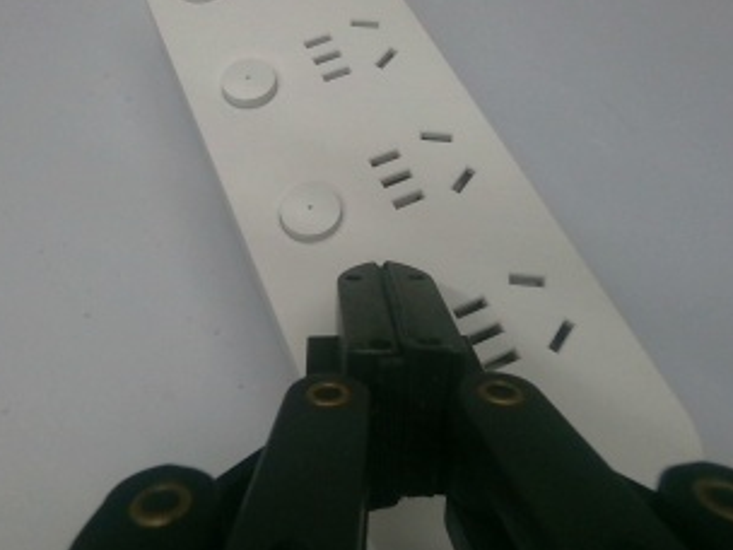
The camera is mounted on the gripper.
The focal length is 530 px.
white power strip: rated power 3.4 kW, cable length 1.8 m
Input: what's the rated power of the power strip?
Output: 3.4 kW
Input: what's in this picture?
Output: A black robot gripper is held over a white power strip with round buttons, on a plain light surface.
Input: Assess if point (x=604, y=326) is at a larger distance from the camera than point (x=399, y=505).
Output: Yes
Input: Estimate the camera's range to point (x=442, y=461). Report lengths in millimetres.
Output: 78 millimetres
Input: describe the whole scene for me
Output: A black gripper with its jaws closed reaches in from the bottom of the view, over a long white power strip. The strip has groups of slots with round buttons along one side. It lies on a plain pale grey surface.
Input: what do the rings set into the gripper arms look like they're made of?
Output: Brass or a similar metal
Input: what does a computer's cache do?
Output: It keeps recently or often used data somewhere fast so it can be fetched quickly.
